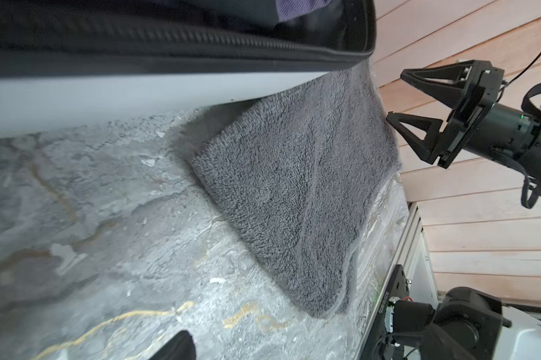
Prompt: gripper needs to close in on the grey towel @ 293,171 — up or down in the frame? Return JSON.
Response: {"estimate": "up"}

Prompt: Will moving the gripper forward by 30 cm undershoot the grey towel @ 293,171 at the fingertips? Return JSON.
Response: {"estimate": false}

